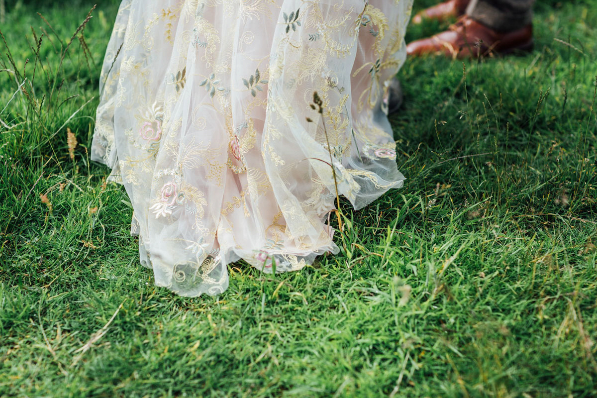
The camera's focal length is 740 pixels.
the brown leather boot at <472, 41> measured width ... 0.09 m
longest extent of the brown leather boot at <472, 41> ... 0.28 m
